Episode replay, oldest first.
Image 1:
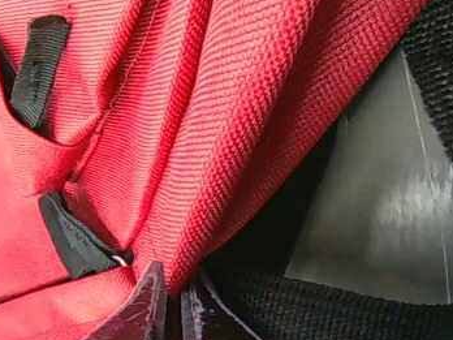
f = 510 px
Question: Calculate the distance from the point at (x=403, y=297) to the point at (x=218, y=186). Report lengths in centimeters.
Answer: 5.0 cm

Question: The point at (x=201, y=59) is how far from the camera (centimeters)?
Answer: 10.8 cm

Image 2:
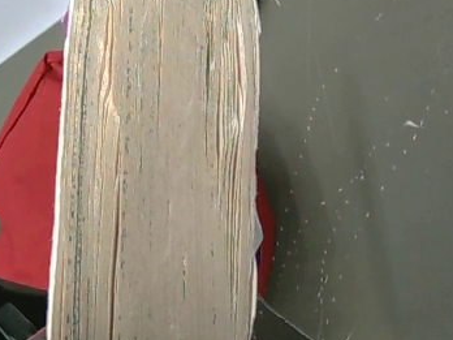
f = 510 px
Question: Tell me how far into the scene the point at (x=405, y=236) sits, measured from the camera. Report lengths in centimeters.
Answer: 33.5 cm

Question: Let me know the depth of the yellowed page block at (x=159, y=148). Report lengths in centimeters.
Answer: 8.8 cm

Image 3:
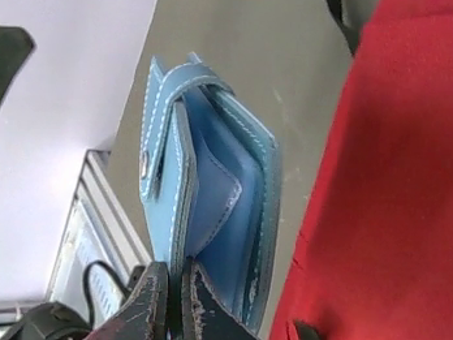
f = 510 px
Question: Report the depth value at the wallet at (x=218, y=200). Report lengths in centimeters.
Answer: 14.2 cm

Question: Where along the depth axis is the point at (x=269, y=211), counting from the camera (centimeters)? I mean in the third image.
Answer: 14.2 cm

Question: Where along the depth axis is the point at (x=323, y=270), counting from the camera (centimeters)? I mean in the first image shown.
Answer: 13.3 cm

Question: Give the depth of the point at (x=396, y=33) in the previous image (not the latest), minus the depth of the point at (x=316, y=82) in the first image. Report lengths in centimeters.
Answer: 29.8 cm

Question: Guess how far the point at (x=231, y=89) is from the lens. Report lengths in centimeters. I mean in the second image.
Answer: 10.0 cm

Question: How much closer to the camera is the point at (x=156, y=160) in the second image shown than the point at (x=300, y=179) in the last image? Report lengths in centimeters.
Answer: 26.9 cm

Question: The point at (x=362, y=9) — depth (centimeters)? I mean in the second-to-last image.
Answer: 43.4 cm

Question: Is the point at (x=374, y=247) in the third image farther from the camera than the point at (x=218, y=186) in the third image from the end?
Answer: Yes

